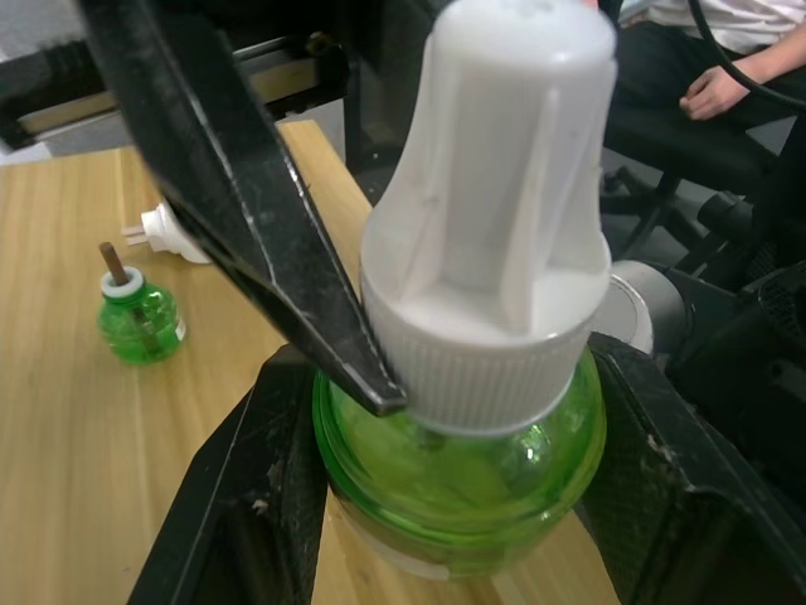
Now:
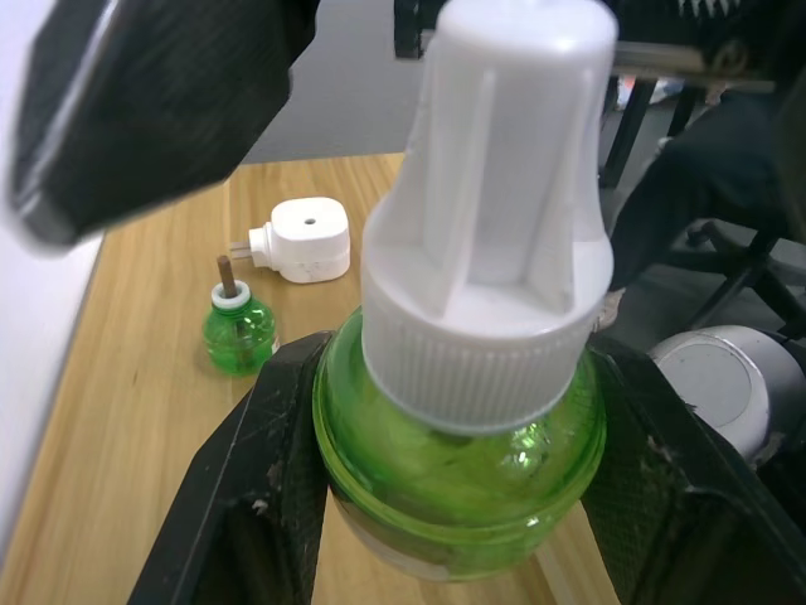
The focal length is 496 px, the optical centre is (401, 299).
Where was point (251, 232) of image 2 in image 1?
[143, 216]
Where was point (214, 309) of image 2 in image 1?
[106, 299]
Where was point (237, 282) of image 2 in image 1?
[127, 269]
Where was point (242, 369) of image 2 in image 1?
[147, 357]
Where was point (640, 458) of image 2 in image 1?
on the gripper
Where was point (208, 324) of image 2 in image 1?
[103, 315]
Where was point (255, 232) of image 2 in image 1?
[147, 216]
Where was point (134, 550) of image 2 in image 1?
[43, 552]
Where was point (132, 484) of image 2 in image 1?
[36, 487]
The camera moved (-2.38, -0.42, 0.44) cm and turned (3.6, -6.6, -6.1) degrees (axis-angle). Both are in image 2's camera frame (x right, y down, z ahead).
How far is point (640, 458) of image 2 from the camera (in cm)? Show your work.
Same point in image 1: it moves with the camera, so can't triangulate
Depth ≈ 6.3 cm
